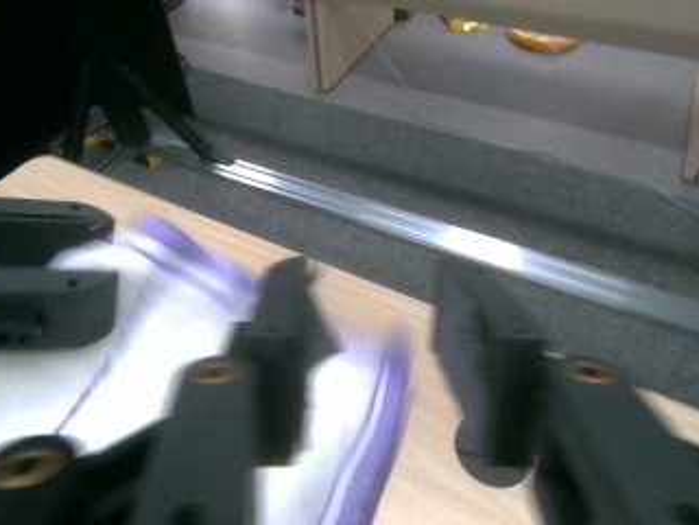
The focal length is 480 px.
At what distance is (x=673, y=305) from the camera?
41.95 inches

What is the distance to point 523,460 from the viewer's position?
0.081m

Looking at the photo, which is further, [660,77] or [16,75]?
[660,77]

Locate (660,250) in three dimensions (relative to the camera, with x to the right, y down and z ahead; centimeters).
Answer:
(75.5, -2.9, 118.1)

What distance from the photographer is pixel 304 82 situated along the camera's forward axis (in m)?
1.695

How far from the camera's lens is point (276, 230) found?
1266 millimetres

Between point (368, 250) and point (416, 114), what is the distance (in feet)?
1.908

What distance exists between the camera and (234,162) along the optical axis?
4.635ft

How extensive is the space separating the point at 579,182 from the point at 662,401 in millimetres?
1137

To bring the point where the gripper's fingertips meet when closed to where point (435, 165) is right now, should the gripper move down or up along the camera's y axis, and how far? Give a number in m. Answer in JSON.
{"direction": "up", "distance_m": 0.290}

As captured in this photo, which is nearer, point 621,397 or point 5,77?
point 621,397

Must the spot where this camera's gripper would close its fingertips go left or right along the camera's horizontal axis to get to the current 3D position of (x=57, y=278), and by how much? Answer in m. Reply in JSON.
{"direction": "left", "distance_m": 0.062}

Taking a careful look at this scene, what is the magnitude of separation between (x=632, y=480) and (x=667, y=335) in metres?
1.192

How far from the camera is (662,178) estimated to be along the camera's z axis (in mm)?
1329

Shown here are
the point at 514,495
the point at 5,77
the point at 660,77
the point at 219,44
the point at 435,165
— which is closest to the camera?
the point at 514,495

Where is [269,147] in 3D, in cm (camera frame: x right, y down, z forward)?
(-25.1, -35.9, 147.8)

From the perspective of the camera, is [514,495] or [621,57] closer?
[514,495]

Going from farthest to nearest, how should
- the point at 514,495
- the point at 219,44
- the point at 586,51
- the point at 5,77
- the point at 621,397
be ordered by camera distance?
the point at 219,44 → the point at 586,51 → the point at 5,77 → the point at 514,495 → the point at 621,397

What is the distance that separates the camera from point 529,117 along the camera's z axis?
4.985ft

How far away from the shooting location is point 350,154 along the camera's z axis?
1.441 m

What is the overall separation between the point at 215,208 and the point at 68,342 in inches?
50.40

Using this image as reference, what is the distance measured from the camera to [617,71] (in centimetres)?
165.7

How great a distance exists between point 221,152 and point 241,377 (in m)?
1.463

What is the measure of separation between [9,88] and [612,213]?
1542mm

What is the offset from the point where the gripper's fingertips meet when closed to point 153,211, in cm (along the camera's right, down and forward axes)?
(-19.2, -5.6, 33.6)

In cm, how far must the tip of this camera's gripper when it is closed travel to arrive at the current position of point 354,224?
115.9

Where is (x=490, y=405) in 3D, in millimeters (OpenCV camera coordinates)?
(23, 24, 79)
